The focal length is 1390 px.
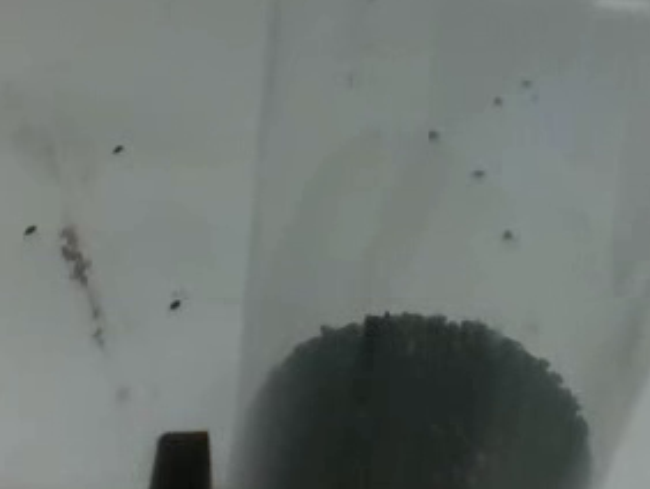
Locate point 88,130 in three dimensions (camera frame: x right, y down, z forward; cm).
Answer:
(-6.2, -3.0, 36.3)

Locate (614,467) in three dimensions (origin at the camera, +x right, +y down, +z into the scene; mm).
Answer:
(62, 48, 304)

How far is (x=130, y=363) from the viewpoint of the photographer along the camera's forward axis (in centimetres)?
31.0

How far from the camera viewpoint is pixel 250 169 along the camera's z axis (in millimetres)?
359

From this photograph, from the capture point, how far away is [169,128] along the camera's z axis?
14.45 inches

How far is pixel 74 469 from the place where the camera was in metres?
0.29

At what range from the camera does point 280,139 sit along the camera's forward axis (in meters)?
0.37

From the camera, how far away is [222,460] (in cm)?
29.4

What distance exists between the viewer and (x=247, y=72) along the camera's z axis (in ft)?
1.27

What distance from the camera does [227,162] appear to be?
14.15 inches

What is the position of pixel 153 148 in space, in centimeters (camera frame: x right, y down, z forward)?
(-4.5, -2.5, 36.1)

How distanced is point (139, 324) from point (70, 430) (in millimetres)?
33

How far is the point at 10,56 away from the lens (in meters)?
0.38

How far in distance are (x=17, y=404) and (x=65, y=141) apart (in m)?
0.09

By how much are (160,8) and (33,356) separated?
0.13 m
